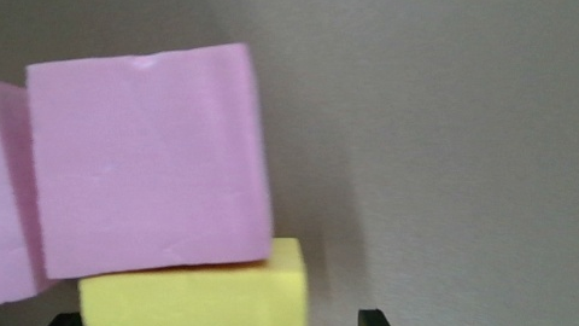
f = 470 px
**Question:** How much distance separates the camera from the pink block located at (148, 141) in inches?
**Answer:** Roughly 5.0 inches from the viewpoint.

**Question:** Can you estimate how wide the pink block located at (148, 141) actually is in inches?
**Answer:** About 2.4 inches across.

